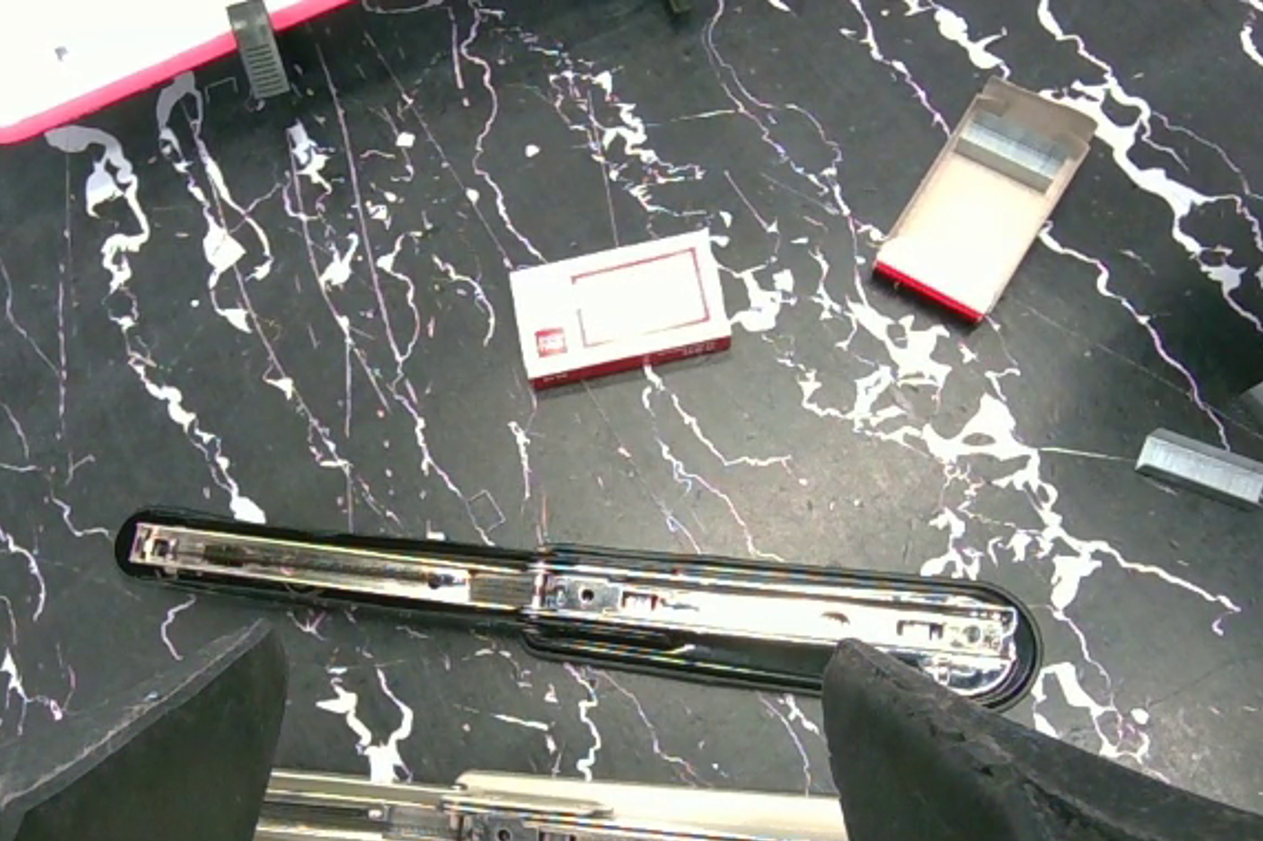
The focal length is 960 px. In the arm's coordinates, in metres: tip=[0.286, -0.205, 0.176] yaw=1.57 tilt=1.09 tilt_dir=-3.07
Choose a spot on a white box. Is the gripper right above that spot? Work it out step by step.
White box: at (621, 310)
Spot straight below the gripper: (624, 698)
Offset right in the picture ≈ 0.002 m
Offset up in the picture ≈ 0.126 m
Picture right, in the arm's axes = (cos(yaw), sin(yaw)) = (cos(1.57), sin(1.57)) = (0.001, 1.000)
Picture up, in the arm's axes = (-sin(yaw), cos(yaw)) = (-1.000, 0.001)
Move = offset right × picture right + offset up × picture up = 0.002 × (0.001, 1.000) + 0.126 × (-1.000, 0.001) = (-0.126, 0.002) m
Target = tip + move = (0.286, -0.205) + (-0.126, 0.002) = (0.160, -0.203) m
Distance to move = √((-0.126)² + 0.002²) = 0.126 m
Lined up (within 0.02 m)? 0.126 ≥ 0.02, so no
